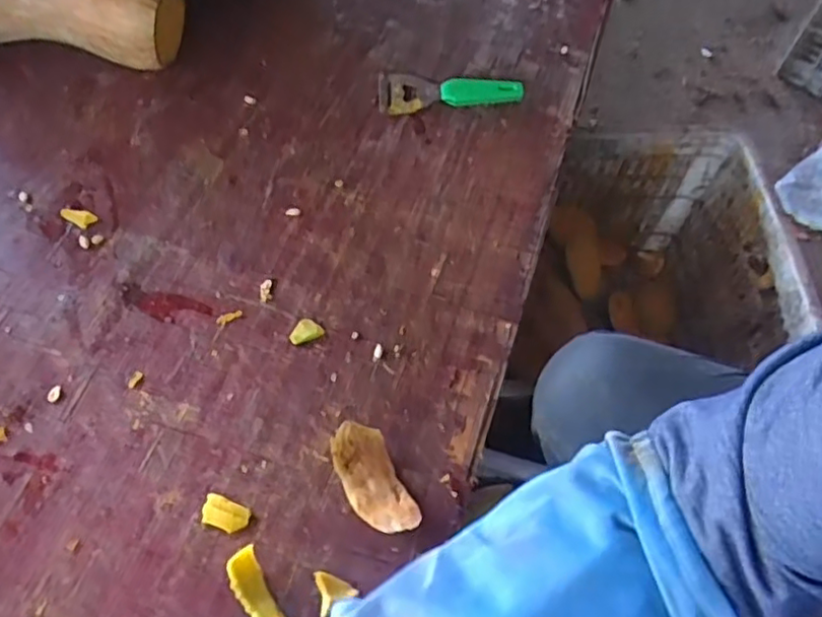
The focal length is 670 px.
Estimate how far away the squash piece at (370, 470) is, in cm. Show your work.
Endpoints: (343, 421), (399, 532)
Actual size ≈ 9.1 cm
Size in the image = √((399 − 343)² + (532 − 421)²) = 124 px
Depth = focal length × actual size / size in the image = 670 × 9.1 / 124 = 49.2 cm
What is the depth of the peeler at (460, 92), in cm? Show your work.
Endpoints: (378, 93), (522, 100)
Actual size ≈ 15.1 cm
Size in the image = √((522 − 378)² + (100 − 93)²) = 144 px
Depth = focal length × actual size / size in the image = 670 × 15.1 / 144 = 70.3 cm
